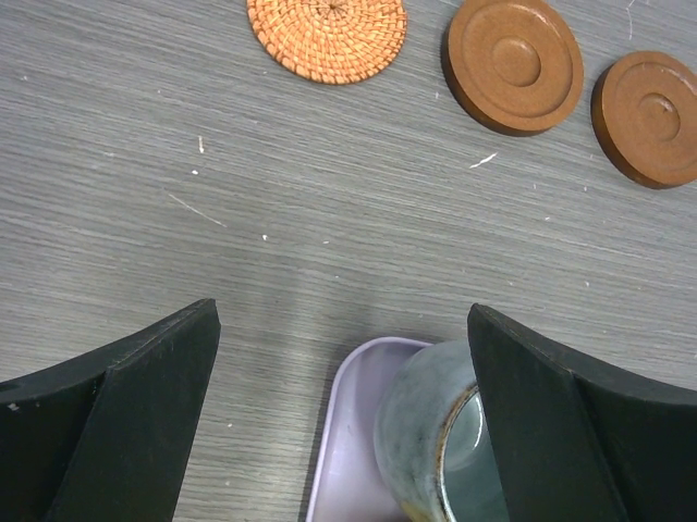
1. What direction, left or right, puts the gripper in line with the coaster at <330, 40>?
Pretty sure it's left.
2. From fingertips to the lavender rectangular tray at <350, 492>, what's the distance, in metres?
About 0.144m.
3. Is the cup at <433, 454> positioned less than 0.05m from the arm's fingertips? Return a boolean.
False
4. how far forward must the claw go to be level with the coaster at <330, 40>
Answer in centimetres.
Around 20.6cm to go.
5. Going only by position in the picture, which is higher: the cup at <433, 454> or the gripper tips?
The gripper tips are higher in the picture.
